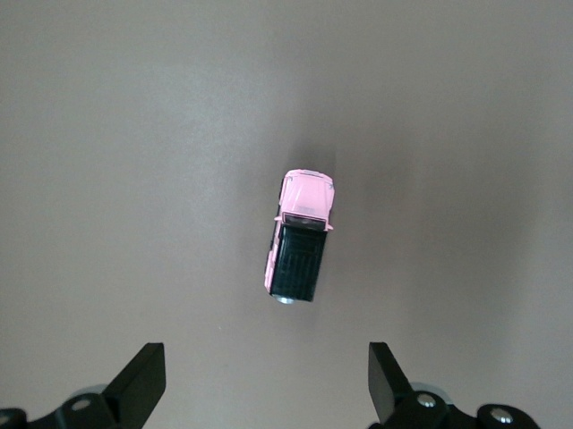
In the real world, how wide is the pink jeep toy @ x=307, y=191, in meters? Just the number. 0.048
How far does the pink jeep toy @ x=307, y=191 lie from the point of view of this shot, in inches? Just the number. 12.9
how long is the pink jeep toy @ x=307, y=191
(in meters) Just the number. 0.128
